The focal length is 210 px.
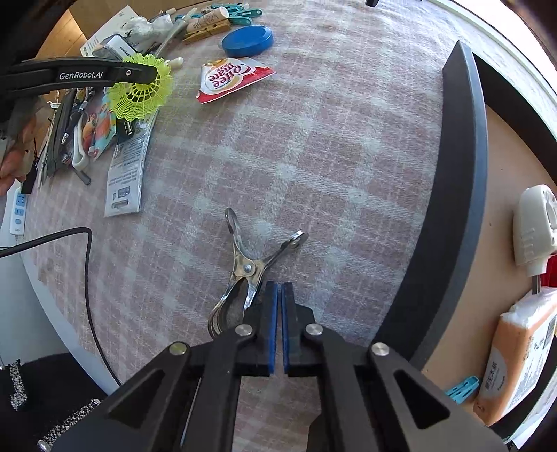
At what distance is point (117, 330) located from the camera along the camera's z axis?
0.570 ft

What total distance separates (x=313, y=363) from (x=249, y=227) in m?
0.10

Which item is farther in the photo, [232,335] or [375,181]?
[375,181]

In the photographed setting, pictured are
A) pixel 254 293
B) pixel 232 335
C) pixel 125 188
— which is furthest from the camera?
pixel 125 188

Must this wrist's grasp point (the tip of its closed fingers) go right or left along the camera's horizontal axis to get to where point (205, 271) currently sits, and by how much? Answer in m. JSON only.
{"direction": "left", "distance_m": 0.058}

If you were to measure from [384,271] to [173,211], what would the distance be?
17.1 cm

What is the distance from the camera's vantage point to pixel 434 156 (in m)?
0.13

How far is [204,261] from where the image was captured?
0.16 metres

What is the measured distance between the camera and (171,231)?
165 millimetres

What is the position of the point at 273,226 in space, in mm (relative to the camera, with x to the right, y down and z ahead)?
(-4, -4, 150)

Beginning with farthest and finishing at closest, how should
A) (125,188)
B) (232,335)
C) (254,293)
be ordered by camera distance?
1. (125,188)
2. (254,293)
3. (232,335)

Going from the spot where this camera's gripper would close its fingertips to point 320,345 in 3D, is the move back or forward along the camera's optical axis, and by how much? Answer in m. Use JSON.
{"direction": "back", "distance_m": 0.055}

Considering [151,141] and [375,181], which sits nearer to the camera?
[375,181]

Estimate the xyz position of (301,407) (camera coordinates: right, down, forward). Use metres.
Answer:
(0.019, 0.148, 0.136)

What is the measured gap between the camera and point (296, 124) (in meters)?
0.15

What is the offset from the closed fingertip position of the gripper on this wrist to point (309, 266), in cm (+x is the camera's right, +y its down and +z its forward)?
(2.0, -1.3, 1.5)

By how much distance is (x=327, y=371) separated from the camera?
0.198 feet

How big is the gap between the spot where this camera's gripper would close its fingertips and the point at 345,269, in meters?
0.05

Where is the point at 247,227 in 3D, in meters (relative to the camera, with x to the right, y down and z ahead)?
(-0.023, -0.003, 0.153)

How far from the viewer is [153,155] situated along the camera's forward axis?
17.7 cm

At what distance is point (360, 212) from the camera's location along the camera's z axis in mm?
141

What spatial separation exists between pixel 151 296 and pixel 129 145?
164 millimetres

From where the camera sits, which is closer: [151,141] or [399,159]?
[399,159]

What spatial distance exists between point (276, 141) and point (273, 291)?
0.359 ft

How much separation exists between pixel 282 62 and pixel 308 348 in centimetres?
22.8

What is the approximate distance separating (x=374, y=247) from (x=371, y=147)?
2.91 inches

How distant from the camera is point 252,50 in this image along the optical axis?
160 mm
